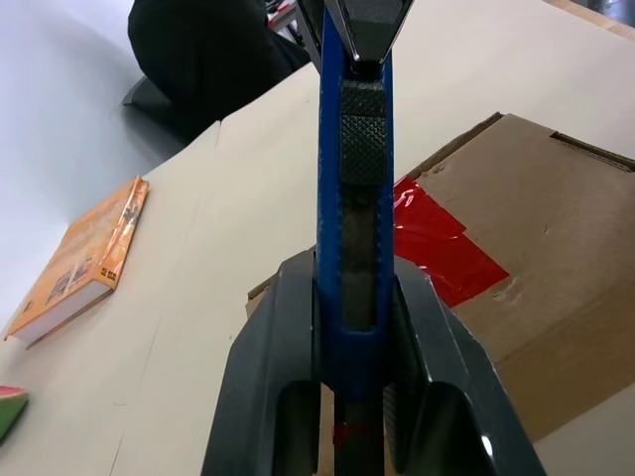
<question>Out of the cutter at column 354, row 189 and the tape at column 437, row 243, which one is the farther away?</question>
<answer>the tape</answer>
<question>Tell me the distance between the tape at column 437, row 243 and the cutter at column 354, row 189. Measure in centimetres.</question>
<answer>around 8.9 cm</answer>
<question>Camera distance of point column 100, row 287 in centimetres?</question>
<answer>around 47.4 cm</answer>
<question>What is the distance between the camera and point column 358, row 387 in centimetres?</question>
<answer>around 7.1 cm</answer>
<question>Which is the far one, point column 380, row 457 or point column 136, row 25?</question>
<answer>point column 136, row 25</answer>
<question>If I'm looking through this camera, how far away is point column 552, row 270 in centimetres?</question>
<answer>around 11.8 cm</answer>
